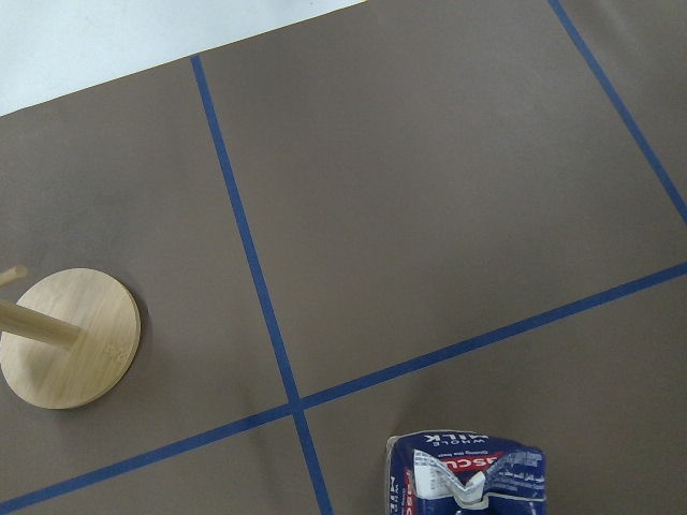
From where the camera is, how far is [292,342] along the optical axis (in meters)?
0.45

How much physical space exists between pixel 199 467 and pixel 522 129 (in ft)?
1.45

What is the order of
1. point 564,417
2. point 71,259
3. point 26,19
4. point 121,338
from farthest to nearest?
point 26,19 > point 71,259 > point 121,338 > point 564,417

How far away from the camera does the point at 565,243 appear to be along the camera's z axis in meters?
0.47

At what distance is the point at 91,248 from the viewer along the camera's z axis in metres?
0.49

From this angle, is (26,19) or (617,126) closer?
(617,126)

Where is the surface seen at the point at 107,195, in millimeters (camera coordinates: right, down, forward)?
(-242, -66, 512)

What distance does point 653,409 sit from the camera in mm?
417

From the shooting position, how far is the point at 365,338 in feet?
1.48

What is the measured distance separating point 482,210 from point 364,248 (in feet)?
0.39

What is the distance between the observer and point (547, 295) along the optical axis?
1.487 feet

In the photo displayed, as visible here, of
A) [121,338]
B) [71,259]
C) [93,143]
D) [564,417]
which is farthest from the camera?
[93,143]

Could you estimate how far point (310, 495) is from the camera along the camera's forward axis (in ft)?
1.35

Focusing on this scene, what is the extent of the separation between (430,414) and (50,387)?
334 millimetres

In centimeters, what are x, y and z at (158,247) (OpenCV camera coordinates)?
(-18.2, -1.3, 49.1)

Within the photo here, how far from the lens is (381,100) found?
530mm

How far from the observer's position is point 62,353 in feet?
1.47

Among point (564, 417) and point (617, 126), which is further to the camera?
point (617, 126)

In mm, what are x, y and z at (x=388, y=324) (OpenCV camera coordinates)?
(40, 58, 453)

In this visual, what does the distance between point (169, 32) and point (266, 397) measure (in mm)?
442

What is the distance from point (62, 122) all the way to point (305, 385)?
39.2cm

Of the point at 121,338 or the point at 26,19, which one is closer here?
the point at 121,338

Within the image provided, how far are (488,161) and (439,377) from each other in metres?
0.22
